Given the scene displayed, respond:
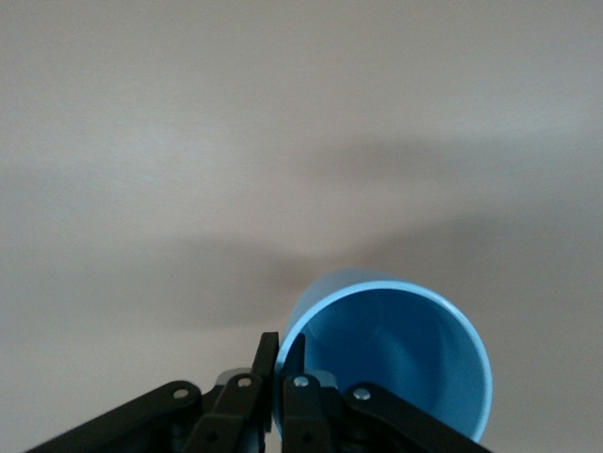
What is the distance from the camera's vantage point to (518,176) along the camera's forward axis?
0.282 meters

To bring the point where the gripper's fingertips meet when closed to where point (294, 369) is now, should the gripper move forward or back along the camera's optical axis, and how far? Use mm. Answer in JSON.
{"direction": "back", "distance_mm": 33}

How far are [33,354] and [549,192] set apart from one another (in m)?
0.441

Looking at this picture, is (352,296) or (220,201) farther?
(220,201)

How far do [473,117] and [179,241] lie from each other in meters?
0.245

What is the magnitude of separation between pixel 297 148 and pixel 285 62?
0.203 ft

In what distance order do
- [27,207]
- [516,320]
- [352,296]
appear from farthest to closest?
1. [516,320]
2. [27,207]
3. [352,296]

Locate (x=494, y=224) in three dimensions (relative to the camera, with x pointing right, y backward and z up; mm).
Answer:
(151, -288, 5)

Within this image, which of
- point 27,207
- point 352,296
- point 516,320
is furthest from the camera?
point 516,320

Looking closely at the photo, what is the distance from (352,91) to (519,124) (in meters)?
0.130

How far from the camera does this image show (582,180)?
28.3cm

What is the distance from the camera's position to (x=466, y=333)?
14.6 cm

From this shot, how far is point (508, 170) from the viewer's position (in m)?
0.281

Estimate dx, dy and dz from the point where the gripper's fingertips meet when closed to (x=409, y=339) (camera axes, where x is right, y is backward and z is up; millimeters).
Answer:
(71, -47, -1)

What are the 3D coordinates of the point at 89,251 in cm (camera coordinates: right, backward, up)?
(-17.0, -28.8, -1.7)

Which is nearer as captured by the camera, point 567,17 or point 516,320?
point 567,17

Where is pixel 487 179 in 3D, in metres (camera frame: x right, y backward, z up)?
(0.142, -0.282, 0.039)

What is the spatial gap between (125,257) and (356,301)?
184 mm

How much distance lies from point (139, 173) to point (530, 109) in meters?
0.300

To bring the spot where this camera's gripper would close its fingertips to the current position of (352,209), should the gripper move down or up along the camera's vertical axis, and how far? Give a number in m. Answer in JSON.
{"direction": "up", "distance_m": 0.079}

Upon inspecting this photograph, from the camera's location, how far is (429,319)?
0.191 m

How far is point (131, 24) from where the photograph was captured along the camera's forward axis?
10.19 inches

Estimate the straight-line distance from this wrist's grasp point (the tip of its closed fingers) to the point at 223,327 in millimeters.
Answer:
149

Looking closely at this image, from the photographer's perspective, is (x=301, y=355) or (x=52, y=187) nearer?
(x=301, y=355)

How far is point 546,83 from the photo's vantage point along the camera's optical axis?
0.884 feet

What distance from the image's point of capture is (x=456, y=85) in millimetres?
269

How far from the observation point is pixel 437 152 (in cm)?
27.8
